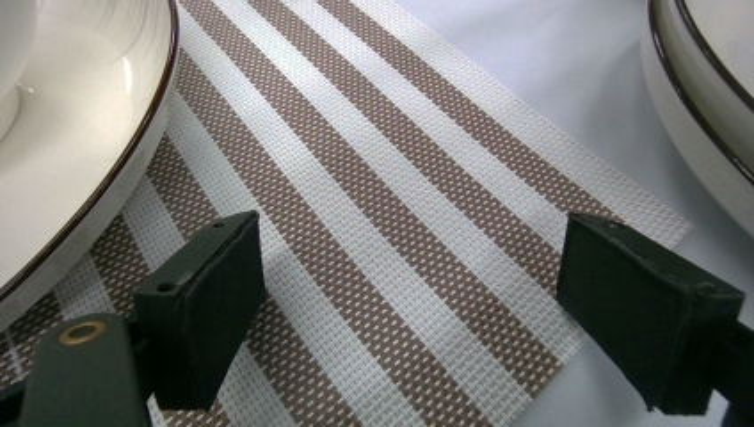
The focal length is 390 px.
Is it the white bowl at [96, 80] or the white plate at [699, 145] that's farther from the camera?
The white bowl
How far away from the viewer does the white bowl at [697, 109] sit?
8.9 cm
